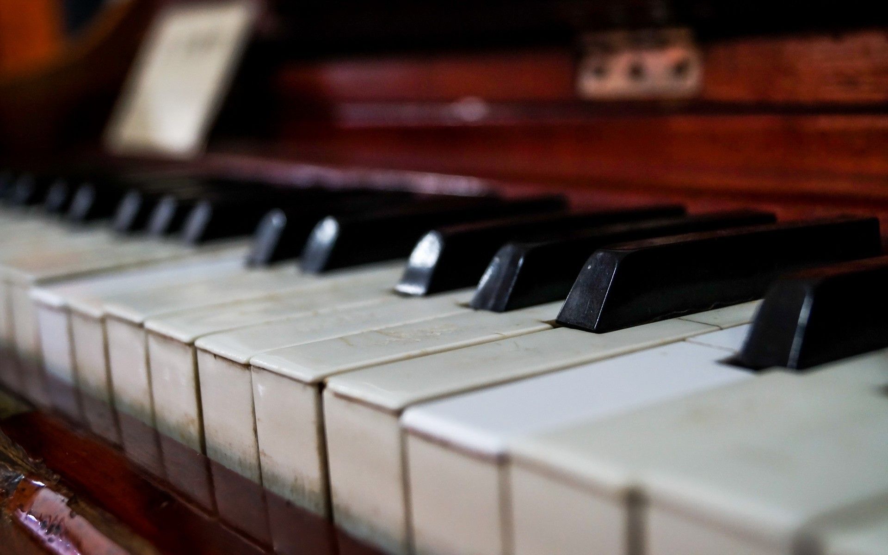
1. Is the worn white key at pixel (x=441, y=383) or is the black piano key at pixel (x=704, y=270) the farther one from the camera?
the black piano key
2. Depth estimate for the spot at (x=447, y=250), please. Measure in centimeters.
approximately 34.3 cm
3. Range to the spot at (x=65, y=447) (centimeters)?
approximately 32.1 cm
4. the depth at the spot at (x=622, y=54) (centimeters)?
approximately 41.5 cm
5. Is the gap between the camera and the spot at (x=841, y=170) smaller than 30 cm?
no
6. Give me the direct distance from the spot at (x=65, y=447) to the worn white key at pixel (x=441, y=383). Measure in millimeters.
approximately 108 mm
